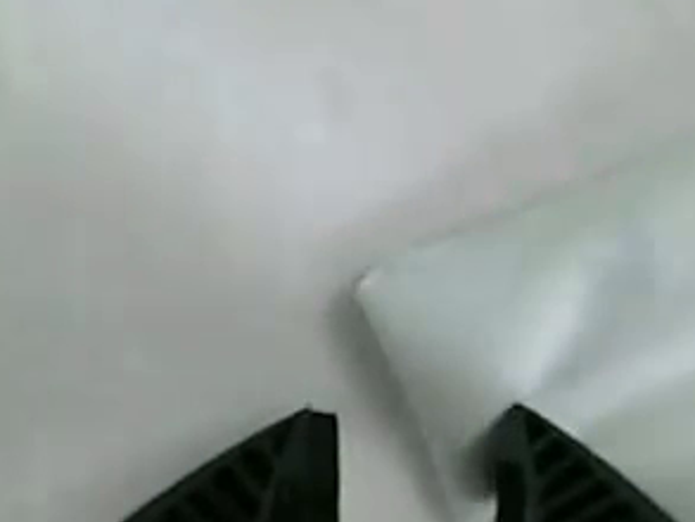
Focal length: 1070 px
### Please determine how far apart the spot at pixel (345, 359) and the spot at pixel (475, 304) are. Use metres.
0.017 metres

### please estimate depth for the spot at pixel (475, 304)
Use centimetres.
12.4 centimetres

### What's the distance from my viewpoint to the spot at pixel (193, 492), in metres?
0.114 metres

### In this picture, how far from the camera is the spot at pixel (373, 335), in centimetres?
12.8 centimetres

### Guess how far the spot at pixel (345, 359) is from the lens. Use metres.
0.129 metres

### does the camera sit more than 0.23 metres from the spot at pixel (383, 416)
no

